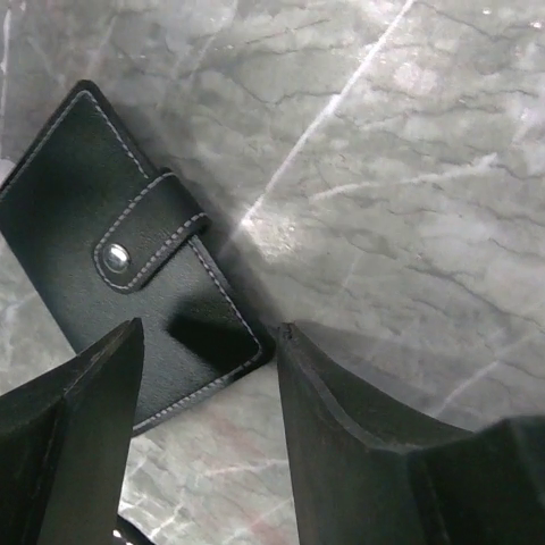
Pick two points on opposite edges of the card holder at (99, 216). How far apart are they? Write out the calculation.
True size ≈ 10.4 cm
Edges: (43, 129), (211, 393)
Apparent size = sqrt((211 - 43)^2 + (393 - 129)^2) = 313 px
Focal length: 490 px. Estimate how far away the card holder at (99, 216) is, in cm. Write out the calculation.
Distance = focal length * true size / apparent size = 490 * 10.4 / 313 = 16.3 cm
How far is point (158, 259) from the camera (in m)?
0.151
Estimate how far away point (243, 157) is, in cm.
14.7
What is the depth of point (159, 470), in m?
0.202
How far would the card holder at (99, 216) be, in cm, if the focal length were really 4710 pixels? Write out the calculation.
Distance = focal length * true size / apparent size = 4710 * 10.4 / 313 = 156.5 cm
